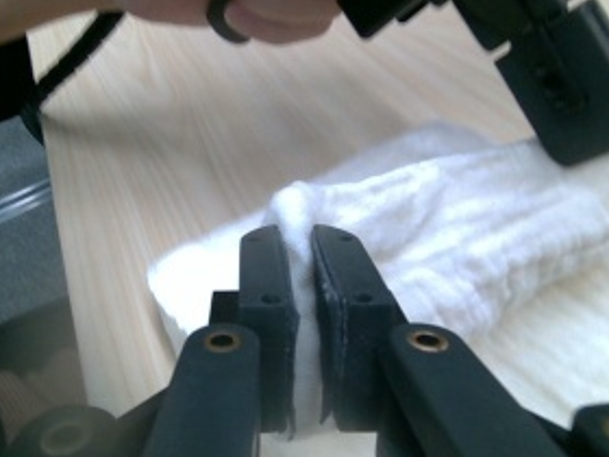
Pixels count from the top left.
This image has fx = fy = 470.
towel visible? Yes.
